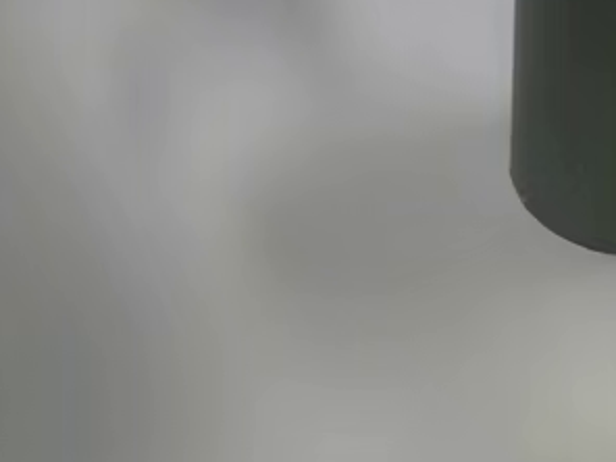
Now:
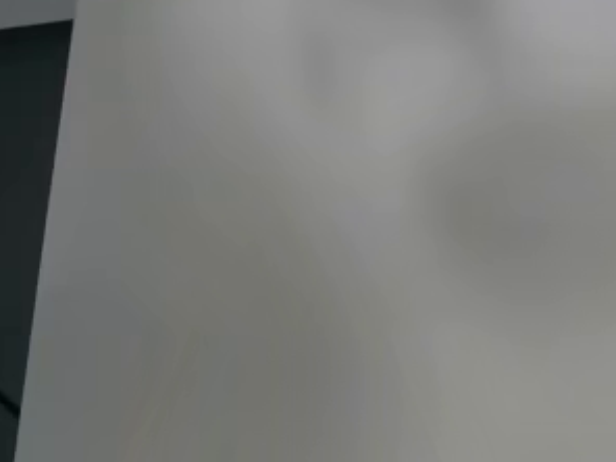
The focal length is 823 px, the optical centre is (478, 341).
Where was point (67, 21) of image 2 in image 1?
out of view
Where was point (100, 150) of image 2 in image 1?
out of view
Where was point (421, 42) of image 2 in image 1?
[251, 60]
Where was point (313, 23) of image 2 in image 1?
[136, 39]
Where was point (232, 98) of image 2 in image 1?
[44, 123]
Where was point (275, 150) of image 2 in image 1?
[90, 181]
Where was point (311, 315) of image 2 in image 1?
[122, 361]
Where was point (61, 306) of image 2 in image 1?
out of view
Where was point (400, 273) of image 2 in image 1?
[219, 313]
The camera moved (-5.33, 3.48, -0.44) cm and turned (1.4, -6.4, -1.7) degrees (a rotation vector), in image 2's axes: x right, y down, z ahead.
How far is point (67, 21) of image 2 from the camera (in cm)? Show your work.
Same point in image 1: out of view, so can't triangulate
Depth ≈ 188.1 cm
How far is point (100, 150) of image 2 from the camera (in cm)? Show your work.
Same point in image 1: out of view, so can't triangulate
Depth ≈ 58.7 cm
